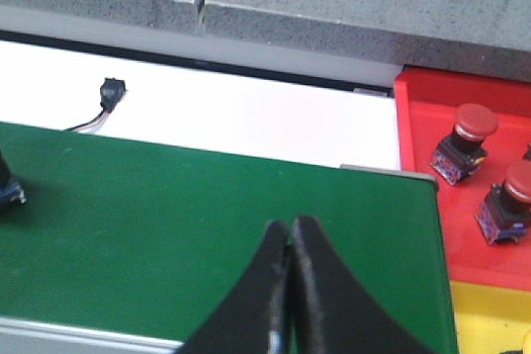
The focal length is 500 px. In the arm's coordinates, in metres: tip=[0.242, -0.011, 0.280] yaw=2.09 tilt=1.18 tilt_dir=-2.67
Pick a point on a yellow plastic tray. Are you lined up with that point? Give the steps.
Yellow plastic tray: at (496, 316)
Spot straight below the gripper: below the image
Offset right in the image ≈ 0.180 m
Offset up in the image ≈ 0.118 m
Image right, in the arm's axes = (cos(yaw), sin(yaw)) = (cos(2.09), sin(2.09)) = (-0.496, 0.868)
Image up, in the arm's axes = (-sin(yaw), cos(yaw)) = (-0.868, -0.496)
Move = offset right × image right + offset up × image up = 0.180 × (-0.496, 0.868) + 0.118 × (-0.868, -0.496) = (-0.192, 0.098) m
Goal = tip + move = (0.242, -0.011) + (-0.192, 0.098) = (0.050, 0.087) m
Length of the move = √((-0.192)² + 0.098²) = 0.216 m
Lined up (within 0.02 m)? 0.216 ≥ 0.02, so no
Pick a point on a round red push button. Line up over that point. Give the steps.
Round red push button: at (477, 122)
Spot straight below the gripper: below the image
Offset right in the image ≈ 0.179 m
Offset up in the image ≈ 0.253 m
Image right, in the arm's axes = (cos(yaw), sin(yaw)) = (cos(2.09), sin(2.09)) = (-0.496, 0.868)
Image up, in the arm's axes = (-sin(yaw), cos(yaw)) = (-0.868, -0.496)
Move = offset right × image right + offset up × image up = 0.179 × (-0.496, 0.868) + 0.253 × (-0.868, -0.496) = (-0.308, 0.030) m
Goal = tip + move = (0.242, -0.011) + (-0.308, 0.030) = (-0.066, 0.019) m
Length of the move = √((-0.308)² + 0.030²) = 0.309 m
Lined up to begin with (within 0.02 m)? 0.309 ≥ 0.02, so no
